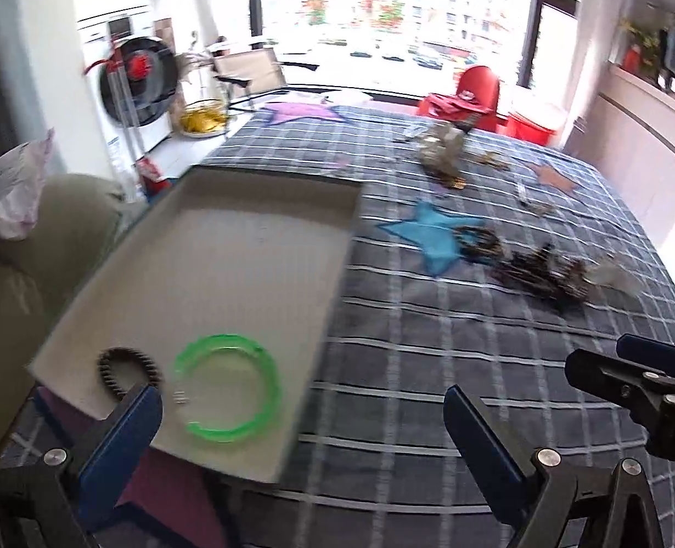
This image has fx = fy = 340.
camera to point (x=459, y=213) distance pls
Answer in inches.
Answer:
15.1 inches
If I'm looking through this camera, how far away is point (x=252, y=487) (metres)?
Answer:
0.169 metres
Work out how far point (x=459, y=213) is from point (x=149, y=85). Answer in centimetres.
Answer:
179.4 centimetres
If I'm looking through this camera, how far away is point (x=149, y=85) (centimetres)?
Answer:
140.4 centimetres
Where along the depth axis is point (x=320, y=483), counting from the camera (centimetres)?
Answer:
17.5 centimetres
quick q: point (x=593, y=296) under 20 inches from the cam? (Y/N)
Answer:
Y
